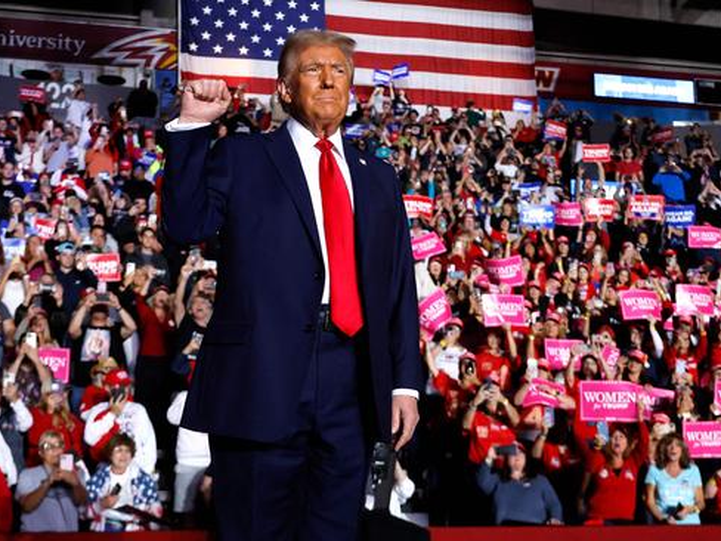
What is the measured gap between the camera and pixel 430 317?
6.97 metres

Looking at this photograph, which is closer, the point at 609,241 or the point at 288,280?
the point at 288,280

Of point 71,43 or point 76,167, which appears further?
point 71,43

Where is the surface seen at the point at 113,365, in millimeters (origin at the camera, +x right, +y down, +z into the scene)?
(-1475, 568, 6056)

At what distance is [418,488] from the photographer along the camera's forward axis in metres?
6.23

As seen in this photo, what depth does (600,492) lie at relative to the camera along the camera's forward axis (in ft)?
19.7

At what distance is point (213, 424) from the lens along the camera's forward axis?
1755 millimetres

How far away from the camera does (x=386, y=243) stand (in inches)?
76.3

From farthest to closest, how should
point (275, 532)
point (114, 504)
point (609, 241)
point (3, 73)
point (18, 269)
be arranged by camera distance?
1. point (3, 73)
2. point (609, 241)
3. point (18, 269)
4. point (114, 504)
5. point (275, 532)

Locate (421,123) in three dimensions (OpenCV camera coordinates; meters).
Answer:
(0.71, -1.70, 11.79)

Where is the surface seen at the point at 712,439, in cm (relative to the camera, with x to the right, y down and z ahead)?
(228, 109, 660)

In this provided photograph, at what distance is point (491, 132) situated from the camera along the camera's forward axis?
1227 cm

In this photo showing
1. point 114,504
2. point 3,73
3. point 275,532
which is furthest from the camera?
point 3,73

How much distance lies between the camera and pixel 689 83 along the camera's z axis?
16.6m

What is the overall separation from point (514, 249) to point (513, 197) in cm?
139

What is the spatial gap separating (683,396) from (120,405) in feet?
12.1

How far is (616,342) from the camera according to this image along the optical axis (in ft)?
26.6

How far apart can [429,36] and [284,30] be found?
4428 mm

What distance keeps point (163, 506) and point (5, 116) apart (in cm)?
655

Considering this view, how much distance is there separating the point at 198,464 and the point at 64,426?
81cm

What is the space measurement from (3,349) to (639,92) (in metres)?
12.8

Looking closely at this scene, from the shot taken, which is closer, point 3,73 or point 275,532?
point 275,532

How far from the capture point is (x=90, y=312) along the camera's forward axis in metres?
6.66
